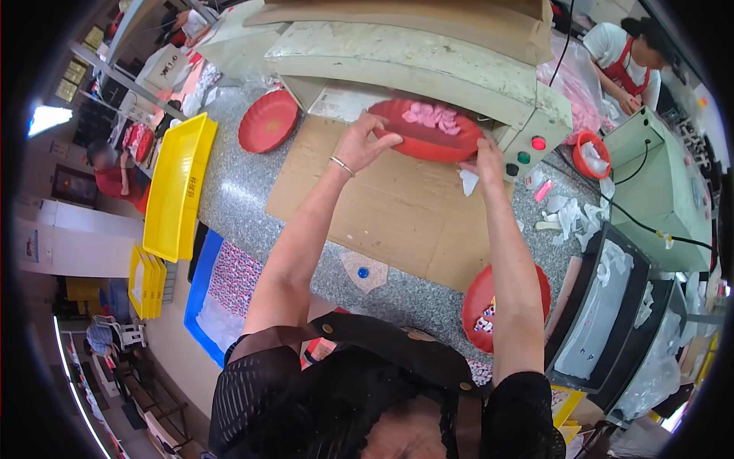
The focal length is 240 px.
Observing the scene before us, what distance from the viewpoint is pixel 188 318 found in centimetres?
85.8

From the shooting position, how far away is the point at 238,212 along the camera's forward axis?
2.272ft

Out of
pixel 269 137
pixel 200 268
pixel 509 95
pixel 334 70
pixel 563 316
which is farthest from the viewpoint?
pixel 200 268

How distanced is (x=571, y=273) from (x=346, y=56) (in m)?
0.765

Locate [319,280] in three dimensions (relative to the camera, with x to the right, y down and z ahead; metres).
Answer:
(-0.159, 0.144, 0.617)

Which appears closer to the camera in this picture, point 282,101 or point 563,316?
point 563,316

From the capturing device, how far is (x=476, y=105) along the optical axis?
35.1 centimetres

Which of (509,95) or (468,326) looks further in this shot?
(468,326)

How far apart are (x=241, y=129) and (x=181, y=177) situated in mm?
528

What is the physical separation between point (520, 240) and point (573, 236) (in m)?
0.392

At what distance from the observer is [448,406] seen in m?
0.181

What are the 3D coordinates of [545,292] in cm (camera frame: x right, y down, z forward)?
(40.8, 15.9, 45.1)

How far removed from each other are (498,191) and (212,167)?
95.1 cm

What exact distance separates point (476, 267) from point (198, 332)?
52.35 inches

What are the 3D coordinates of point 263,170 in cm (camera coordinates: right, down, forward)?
(-37.4, -18.6, 69.1)

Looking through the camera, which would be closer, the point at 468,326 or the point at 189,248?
the point at 468,326

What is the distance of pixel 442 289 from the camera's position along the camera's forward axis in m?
0.558

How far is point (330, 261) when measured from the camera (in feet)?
2.024

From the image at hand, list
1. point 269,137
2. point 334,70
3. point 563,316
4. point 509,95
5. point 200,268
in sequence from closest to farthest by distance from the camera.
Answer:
point 509,95 < point 334,70 < point 563,316 < point 269,137 < point 200,268

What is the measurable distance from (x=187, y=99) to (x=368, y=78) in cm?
97.8

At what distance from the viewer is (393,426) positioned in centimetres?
16.8

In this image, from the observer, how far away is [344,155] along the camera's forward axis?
0.377 meters

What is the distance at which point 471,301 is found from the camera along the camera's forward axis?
51.1 cm
